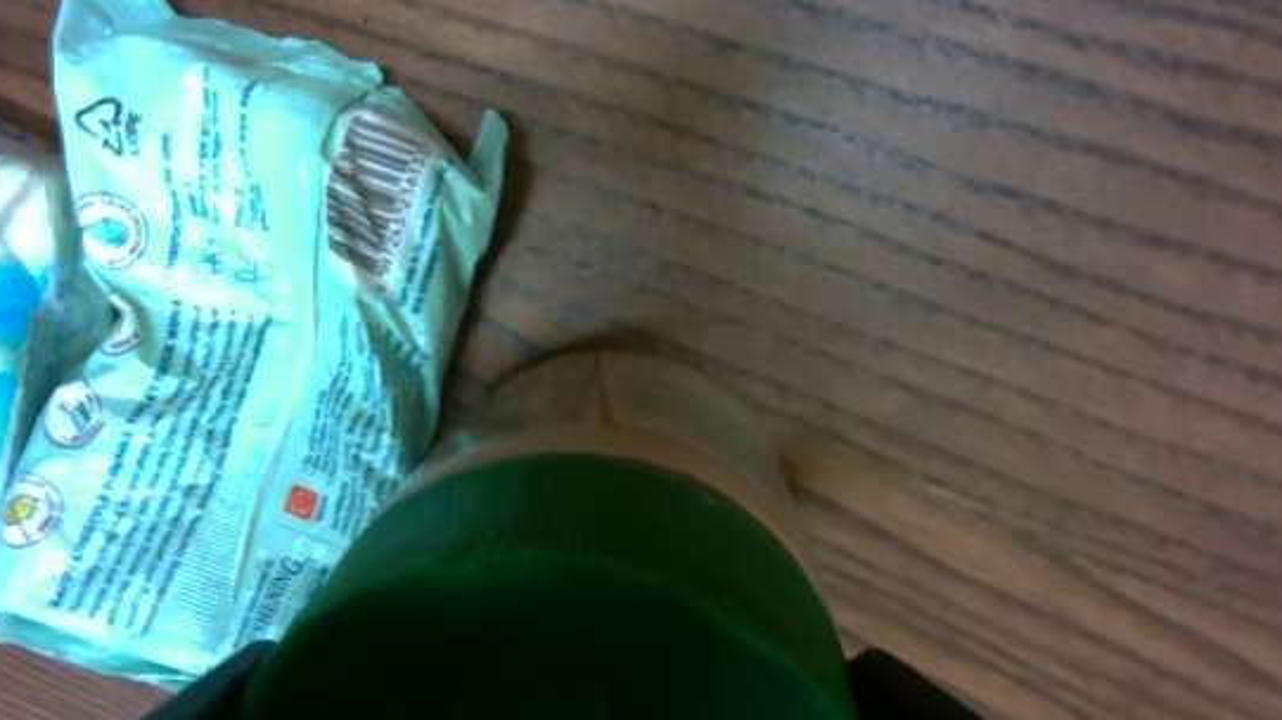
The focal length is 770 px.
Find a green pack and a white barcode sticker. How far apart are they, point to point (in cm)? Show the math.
Green pack: at (287, 209), depth ≈ 12.3 cm
White barcode sticker: at (387, 155), depth ≈ 12.0 cm
Gap in the image plane ≈ 1.8 cm
Depth gap = 12.3 - 12.0 = 0.3 cm
Distance = √(gap in the image plane² + depth gap²) = √(1.8² + 0.3²) = 1.8 cm
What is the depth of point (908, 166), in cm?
13.2
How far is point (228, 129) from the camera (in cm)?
12.0
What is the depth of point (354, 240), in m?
0.121
